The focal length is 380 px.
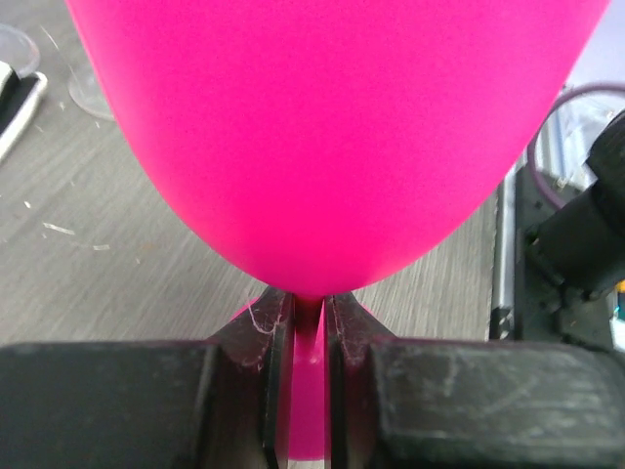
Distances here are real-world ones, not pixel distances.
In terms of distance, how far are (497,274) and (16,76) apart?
355 mm

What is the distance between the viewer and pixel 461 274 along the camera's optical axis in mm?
273

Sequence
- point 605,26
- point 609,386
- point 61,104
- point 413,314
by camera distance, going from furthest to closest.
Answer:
point 605,26
point 61,104
point 413,314
point 609,386

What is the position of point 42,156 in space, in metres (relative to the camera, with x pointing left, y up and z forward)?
(0.170, 0.050, 0.239)

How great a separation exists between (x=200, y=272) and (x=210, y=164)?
0.568 feet

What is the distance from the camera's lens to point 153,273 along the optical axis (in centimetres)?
21.6

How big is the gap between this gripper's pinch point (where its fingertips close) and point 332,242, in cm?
7.8

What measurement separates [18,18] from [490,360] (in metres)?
0.411

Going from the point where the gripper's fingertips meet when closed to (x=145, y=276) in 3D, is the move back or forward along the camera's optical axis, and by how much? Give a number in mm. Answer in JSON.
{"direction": "forward", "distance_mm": 65}

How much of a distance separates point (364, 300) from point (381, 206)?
0.183 meters

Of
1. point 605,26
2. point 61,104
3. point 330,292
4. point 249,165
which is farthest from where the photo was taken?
point 605,26

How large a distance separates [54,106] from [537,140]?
1.423ft

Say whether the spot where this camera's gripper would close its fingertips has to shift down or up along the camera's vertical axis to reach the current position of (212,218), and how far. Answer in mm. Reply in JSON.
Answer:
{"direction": "up", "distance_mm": 20}

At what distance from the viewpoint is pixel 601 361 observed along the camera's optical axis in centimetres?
3.4

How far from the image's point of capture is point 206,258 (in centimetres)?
23.0

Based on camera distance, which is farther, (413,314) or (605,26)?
(605,26)

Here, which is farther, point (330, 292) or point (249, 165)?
point (330, 292)

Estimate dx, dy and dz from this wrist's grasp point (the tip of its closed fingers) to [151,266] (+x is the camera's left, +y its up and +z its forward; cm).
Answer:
(9.0, 0.0, 6.9)

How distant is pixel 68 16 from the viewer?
1.047 feet

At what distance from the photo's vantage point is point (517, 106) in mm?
55

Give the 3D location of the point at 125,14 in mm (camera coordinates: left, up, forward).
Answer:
(23, 28, 47)

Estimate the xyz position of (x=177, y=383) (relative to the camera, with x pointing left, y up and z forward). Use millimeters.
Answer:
(12, -13, 33)

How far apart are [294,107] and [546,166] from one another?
0.399m

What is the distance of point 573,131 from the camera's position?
1.382ft

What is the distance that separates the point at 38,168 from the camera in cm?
23.4

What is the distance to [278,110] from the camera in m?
0.053

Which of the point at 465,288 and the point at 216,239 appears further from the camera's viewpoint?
the point at 465,288
